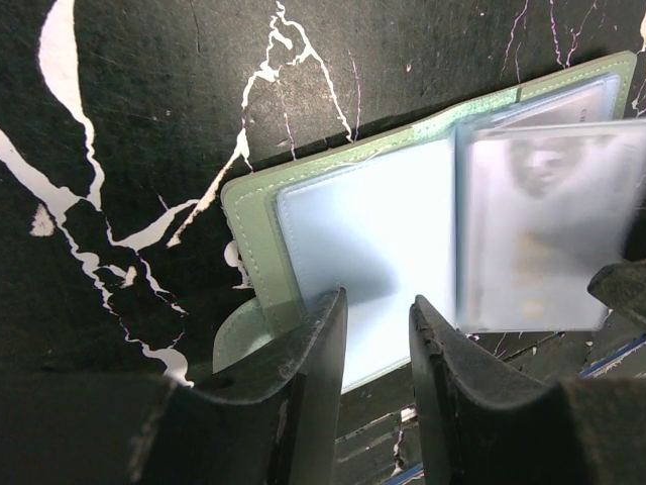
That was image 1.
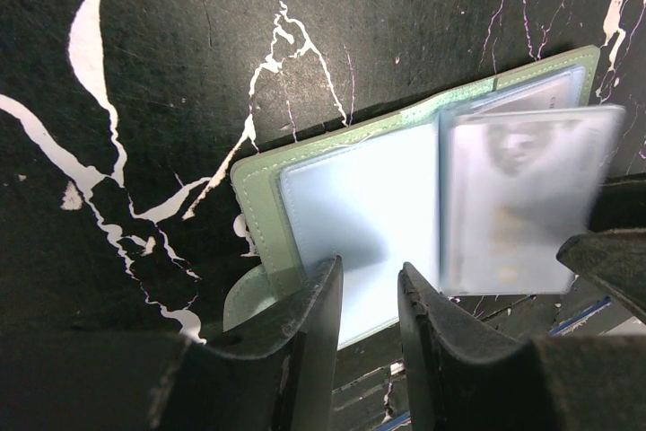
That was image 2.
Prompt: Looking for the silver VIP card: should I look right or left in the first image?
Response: right

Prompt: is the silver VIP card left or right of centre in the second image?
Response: right

